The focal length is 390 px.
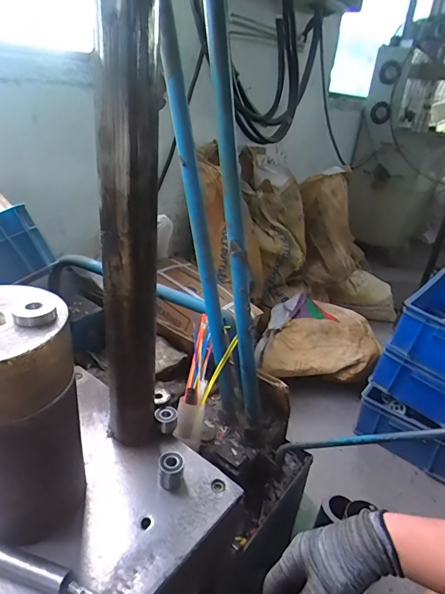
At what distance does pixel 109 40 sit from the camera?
1.151ft

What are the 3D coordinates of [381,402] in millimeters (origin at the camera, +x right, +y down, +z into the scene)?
(489, 326, 1212)

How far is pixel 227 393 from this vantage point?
0.720 meters

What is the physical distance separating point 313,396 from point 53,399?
47.49 inches

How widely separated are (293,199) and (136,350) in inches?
45.70

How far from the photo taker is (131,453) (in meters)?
0.565

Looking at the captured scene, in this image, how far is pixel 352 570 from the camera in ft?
1.289

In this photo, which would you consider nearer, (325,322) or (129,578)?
(129,578)

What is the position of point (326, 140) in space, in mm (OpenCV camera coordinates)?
(546, -821, 2070)

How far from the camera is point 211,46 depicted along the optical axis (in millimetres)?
479

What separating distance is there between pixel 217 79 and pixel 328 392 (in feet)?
3.979

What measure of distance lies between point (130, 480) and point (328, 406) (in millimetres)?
1004

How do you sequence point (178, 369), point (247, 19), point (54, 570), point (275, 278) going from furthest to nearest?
1. point (275, 278)
2. point (247, 19)
3. point (178, 369)
4. point (54, 570)

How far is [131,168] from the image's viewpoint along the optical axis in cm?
39.7

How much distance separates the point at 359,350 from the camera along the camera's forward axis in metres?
1.444

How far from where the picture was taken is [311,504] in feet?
3.334

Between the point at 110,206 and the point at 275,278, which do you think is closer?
the point at 110,206

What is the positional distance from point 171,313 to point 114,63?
32.70 inches

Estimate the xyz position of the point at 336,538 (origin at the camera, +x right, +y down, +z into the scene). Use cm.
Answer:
(12.2, 25.7, 42.0)

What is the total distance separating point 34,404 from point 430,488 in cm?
119.1

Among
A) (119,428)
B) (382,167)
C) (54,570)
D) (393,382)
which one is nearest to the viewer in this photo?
(54,570)

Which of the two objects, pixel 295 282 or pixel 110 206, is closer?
pixel 110 206

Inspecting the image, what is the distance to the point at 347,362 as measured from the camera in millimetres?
1368
